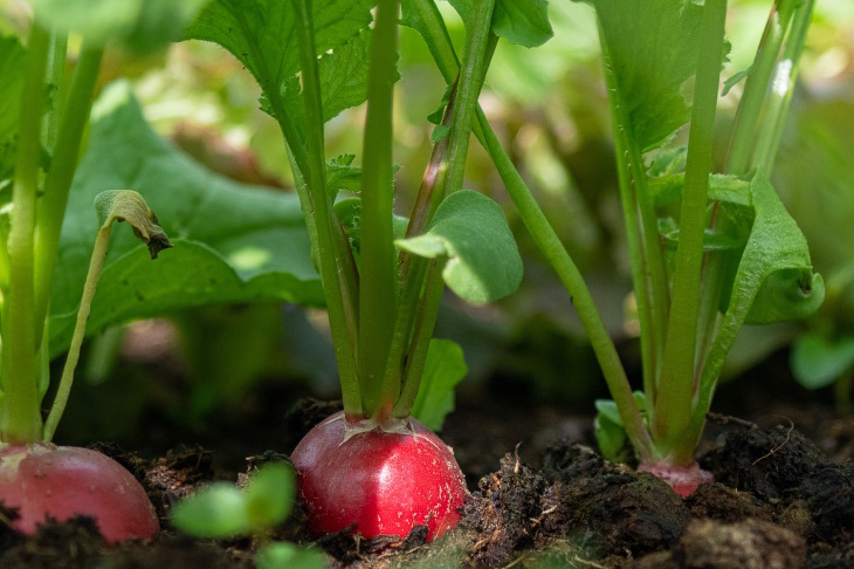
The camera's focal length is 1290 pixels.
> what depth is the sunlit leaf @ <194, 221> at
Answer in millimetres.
324mm or so.
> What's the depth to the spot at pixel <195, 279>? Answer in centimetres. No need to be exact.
Around 27cm.
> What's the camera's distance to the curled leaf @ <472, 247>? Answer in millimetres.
Close to 184mm.
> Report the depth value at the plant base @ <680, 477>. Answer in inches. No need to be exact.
That's 9in.
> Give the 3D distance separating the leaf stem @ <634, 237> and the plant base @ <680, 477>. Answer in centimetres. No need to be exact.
Somewhere around 5cm.
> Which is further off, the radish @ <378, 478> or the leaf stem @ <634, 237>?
The leaf stem is more distant.
